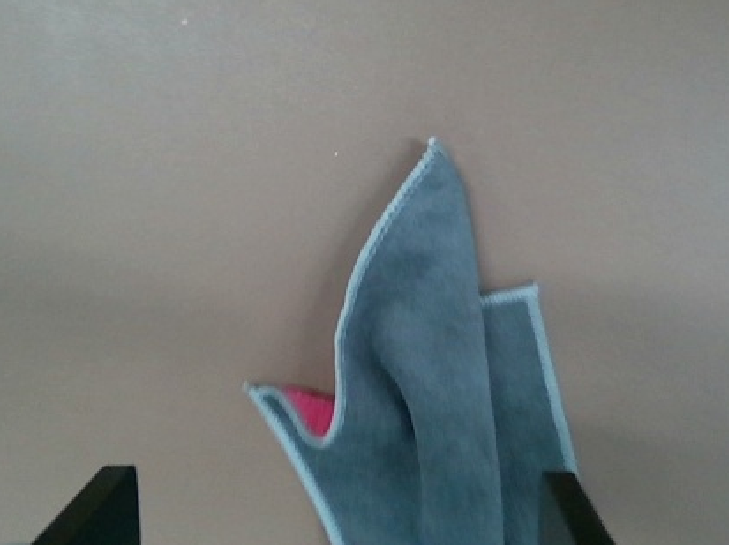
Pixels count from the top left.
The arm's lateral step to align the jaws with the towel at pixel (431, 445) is 3cm to the right.
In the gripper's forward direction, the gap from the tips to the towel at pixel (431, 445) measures 17cm.
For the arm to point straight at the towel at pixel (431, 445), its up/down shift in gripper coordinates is 7cm down.
